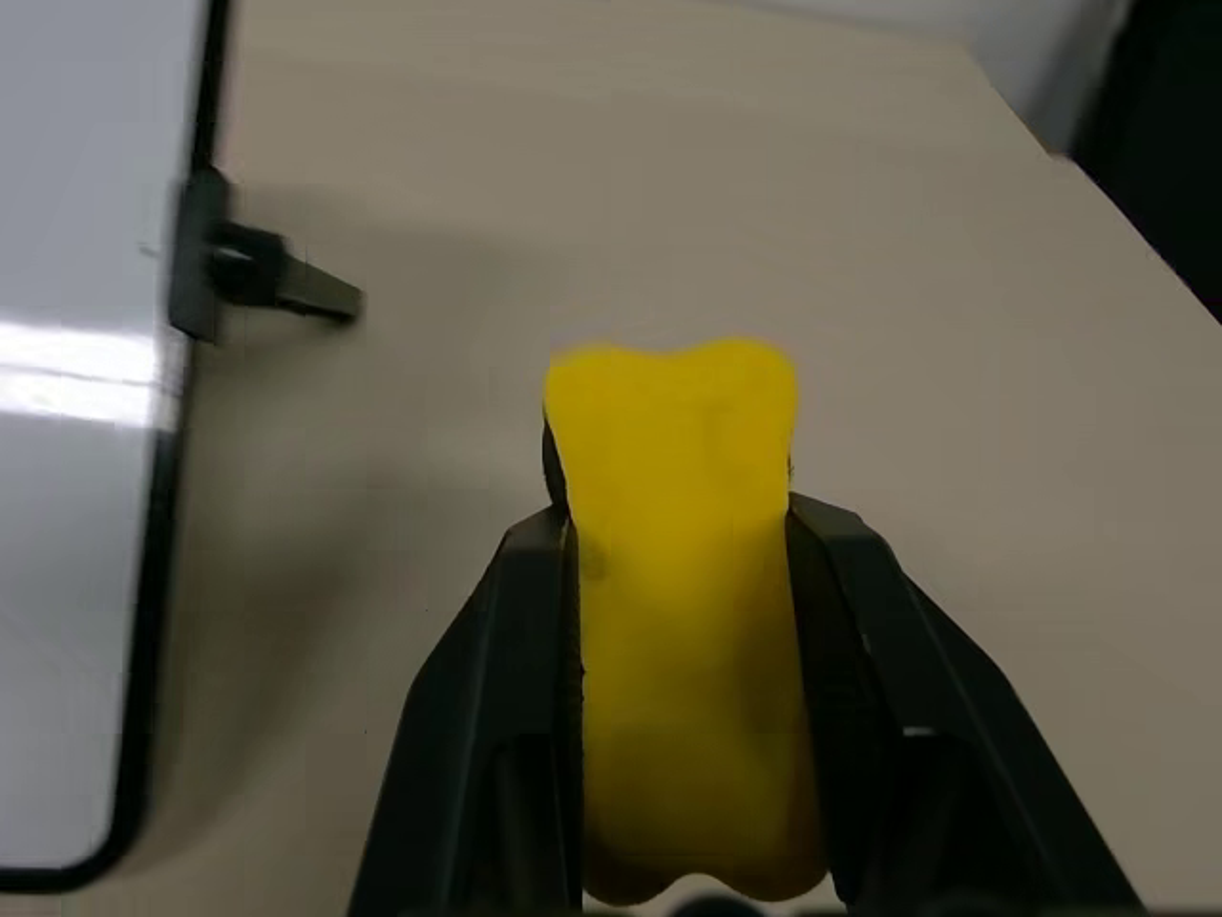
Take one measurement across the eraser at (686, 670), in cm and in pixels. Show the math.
Physical size ≈ 6.1 cm
Edge pixels: (668, 352), (699, 872)
Size in pixels = √((699 − 668)² + (872 − 352)²) = 521 px
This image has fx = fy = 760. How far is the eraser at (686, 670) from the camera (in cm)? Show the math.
Depth = focal length × physical size / size in pixels = 760 × 6.1 / 521 = 8.9 cm
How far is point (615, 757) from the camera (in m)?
0.080
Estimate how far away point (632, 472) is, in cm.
9.3
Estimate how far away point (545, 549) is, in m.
0.080
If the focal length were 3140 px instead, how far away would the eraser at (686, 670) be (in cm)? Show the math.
Depth = focal length × physical size / size in pixels = 3140 × 6.1 / 521 = 36.8 cm
